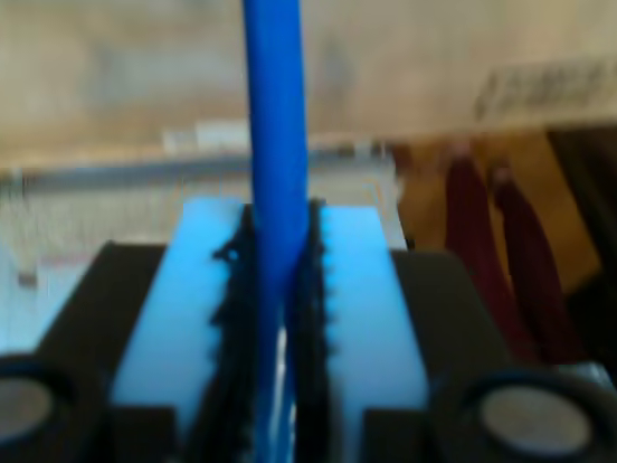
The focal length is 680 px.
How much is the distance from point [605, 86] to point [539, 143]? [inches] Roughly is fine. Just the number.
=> 73
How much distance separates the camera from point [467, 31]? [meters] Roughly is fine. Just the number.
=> 0.31
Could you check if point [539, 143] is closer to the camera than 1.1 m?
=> no
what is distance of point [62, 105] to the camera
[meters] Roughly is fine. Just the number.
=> 0.32
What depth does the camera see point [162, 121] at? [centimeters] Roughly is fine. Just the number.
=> 35
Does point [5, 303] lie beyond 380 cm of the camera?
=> no
